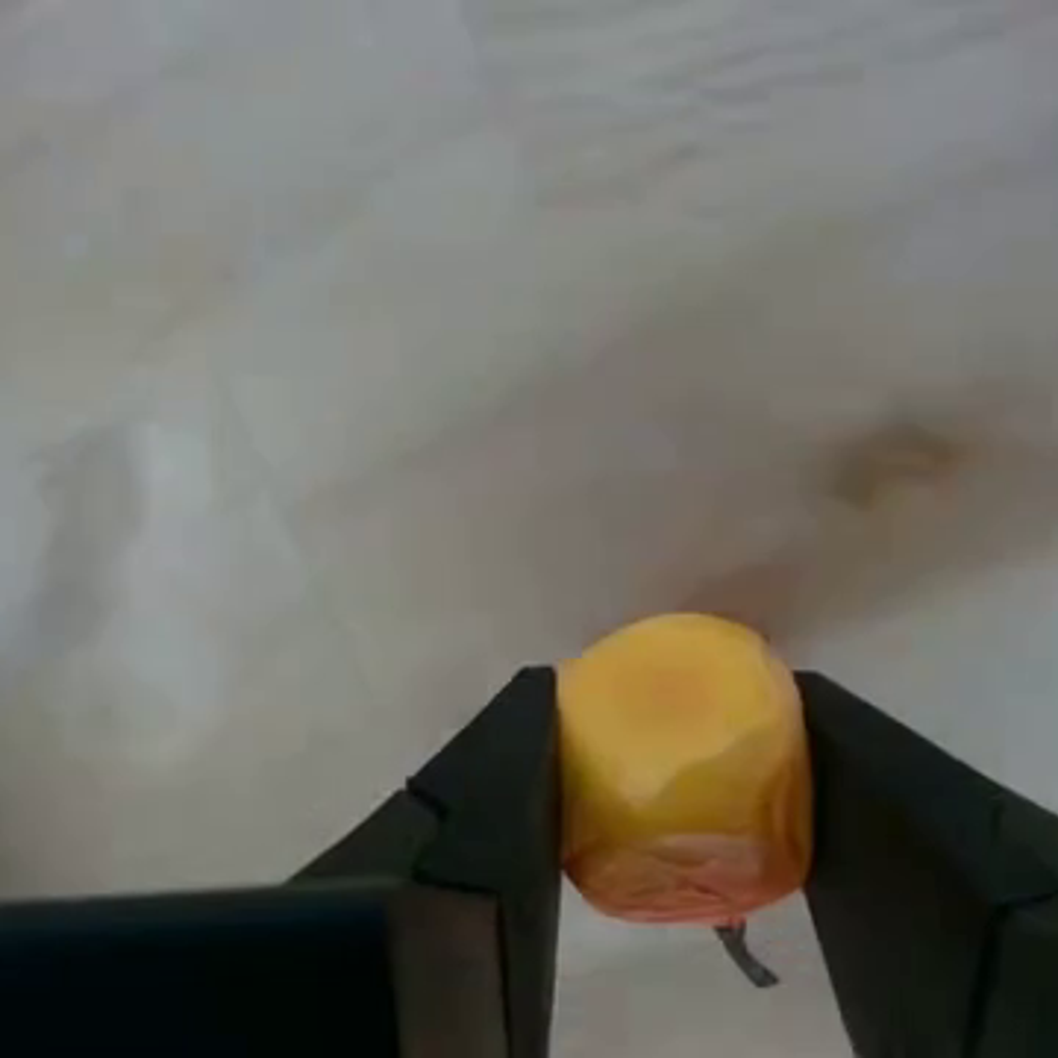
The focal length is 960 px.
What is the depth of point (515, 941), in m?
0.065
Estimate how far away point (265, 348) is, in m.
0.122
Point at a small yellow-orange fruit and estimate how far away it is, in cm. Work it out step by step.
Position in the image: (677, 771)
Opposite edges: (679, 615), (690, 923)
Size in pixels = √((690 − 679)² + (923 − 615)²) = 308 px
Actual size ≈ 3.0 cm
Depth = focal length × actual size / size in pixels = 960 × 3.0 / 308 = 9.4 cm
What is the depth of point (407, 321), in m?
0.119
